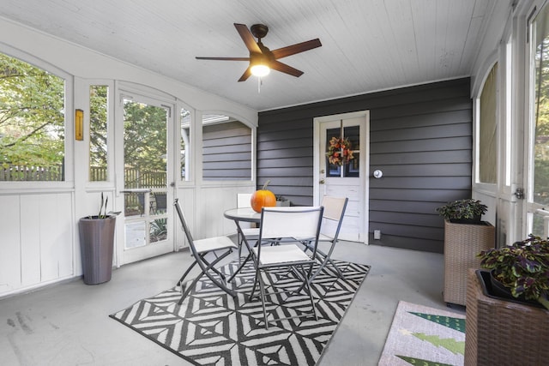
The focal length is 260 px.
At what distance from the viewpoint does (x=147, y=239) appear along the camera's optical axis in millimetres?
3633

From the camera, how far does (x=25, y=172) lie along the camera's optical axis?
8.30ft

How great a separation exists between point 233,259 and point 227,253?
1.16 meters

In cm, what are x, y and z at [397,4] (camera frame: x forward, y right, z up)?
(220, 104, 151)

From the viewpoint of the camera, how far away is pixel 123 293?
250cm

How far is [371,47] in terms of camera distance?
2.92 m

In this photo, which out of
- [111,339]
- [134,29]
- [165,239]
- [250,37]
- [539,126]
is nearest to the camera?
[539,126]

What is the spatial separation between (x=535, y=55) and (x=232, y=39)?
2.47 meters

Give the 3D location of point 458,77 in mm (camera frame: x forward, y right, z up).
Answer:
(3682, 2603, 1493)

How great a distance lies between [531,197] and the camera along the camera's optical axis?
1585 millimetres

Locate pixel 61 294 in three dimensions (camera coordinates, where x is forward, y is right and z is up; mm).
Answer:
(2488, -2038, -1066)

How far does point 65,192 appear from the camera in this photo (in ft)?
9.16

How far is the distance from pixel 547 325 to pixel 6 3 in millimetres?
3940

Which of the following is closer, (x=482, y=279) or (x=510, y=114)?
(x=482, y=279)

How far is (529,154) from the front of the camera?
1.58m

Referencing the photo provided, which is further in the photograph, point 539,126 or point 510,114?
point 510,114

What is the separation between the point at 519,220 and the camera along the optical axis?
1722 millimetres

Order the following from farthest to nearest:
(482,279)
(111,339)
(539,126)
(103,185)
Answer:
(103,185) → (111,339) → (539,126) → (482,279)

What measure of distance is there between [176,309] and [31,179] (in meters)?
1.96

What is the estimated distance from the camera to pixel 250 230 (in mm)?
3178

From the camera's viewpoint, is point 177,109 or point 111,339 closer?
point 111,339

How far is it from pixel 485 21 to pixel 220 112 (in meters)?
3.74

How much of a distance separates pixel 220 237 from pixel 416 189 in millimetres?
3048
